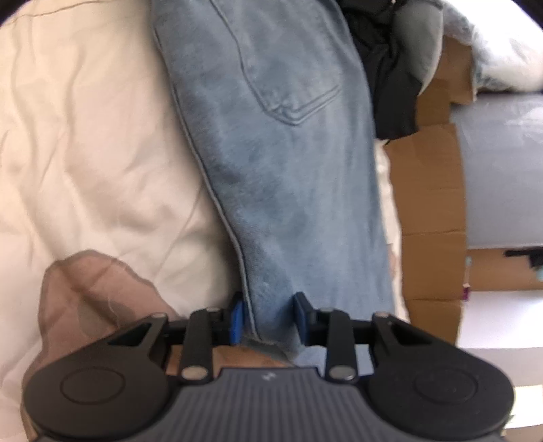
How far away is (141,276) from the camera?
5.25 inches

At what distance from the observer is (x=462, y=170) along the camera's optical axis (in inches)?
23.09

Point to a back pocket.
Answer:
[288, 74]

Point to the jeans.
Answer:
[271, 163]

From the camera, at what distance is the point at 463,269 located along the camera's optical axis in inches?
25.30

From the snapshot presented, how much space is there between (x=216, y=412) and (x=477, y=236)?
3.288ft

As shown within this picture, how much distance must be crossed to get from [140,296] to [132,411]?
10.2 centimetres

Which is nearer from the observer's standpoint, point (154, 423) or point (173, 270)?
point (154, 423)

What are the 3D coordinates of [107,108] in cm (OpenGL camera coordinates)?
(-9.8, 7.6, -11.5)

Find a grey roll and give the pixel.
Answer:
[502,163]

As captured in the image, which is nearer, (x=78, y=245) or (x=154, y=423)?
(x=154, y=423)

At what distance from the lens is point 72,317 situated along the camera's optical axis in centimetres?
10.0

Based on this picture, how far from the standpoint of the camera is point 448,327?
0.693m

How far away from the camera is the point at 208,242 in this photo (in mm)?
163

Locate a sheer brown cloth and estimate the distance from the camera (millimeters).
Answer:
[95, 292], 111 millimeters

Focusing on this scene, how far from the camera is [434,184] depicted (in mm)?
659

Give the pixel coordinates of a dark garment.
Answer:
(387, 74)

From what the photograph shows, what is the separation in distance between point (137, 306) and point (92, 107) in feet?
0.404

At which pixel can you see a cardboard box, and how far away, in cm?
(431, 211), 68.7 cm

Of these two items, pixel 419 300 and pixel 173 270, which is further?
pixel 419 300

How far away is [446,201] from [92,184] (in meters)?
0.858

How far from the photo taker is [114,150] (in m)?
0.120

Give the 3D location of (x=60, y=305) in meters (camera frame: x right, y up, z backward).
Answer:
(-0.112, -0.039, -0.096)
